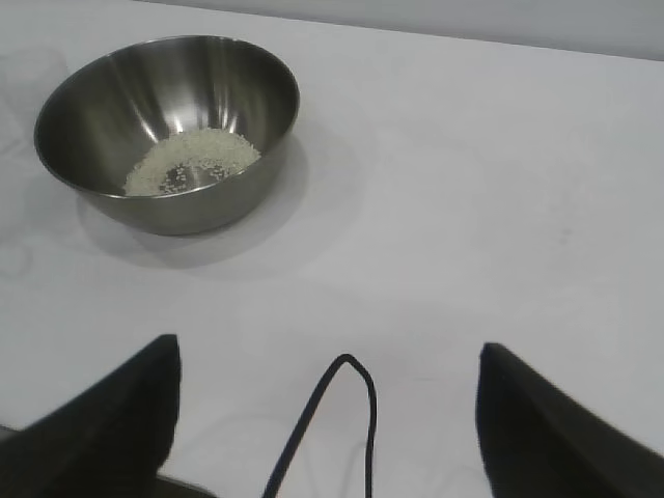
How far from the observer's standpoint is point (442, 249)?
0.45 meters

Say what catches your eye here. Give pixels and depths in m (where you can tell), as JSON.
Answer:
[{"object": "rice container", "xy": [156, 197], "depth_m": 0.372}, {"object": "thin black cable", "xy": [370, 415]}]

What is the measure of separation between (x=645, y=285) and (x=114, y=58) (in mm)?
494

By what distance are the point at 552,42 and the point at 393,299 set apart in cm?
47.7

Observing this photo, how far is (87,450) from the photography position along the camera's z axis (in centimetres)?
7.8

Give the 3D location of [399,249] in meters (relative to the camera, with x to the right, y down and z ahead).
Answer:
(0.055, 0.010, 0.454)

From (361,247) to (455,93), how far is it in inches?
9.96

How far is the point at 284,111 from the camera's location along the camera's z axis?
0.48 meters

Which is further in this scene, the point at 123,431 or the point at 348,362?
the point at 348,362

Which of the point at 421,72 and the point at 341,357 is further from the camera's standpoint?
the point at 421,72

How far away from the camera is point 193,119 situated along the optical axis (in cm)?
53.6

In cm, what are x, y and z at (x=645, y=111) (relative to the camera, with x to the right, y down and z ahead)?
(33.5, -13.6, 58.0)

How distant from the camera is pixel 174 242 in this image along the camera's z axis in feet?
1.51

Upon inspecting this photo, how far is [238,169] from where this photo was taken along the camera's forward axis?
1.665 feet

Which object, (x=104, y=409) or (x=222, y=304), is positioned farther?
(x=222, y=304)

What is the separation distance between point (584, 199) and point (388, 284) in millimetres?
209

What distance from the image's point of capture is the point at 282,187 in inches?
19.88

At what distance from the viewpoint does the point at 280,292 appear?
426 millimetres
